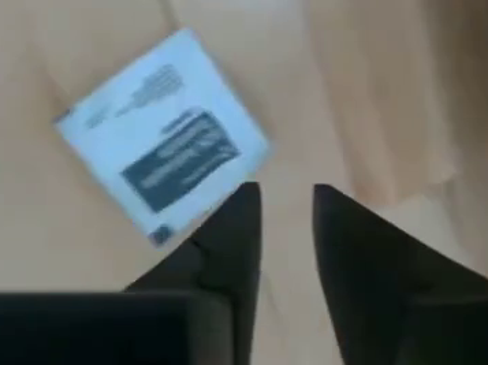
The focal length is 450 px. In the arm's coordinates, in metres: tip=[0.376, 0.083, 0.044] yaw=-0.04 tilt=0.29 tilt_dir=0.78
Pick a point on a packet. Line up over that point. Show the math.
Packet: at (161, 137)
Going straight down, the gripper lands at: (250, 157)
Error right in the image ~ -0.030 m
Error up in the image ~ 0.009 m
Image right, in the arm's axes = (cos(yaw), sin(yaw)) = (cos(-0.04), sin(-0.04)) = (0.999, -0.040)
Image up, in the arm's axes = (-sin(yaw), cos(yaw)) = (0.040, 0.999)
Move = error right * image right + error up * image up = -0.030 * (0.999, -0.040) + 0.009 * (0.040, 0.999) = (-0.030, 0.010) m
Target = tip + move = (0.376, 0.083) + (-0.030, 0.010) = (0.346, 0.093) m
Distance to move = sqrt((-0.030)**2 + 0.010**2) = 0.032 m
Lined up before the move (within 0.02 m)? 0.032 >= 0.02, so no
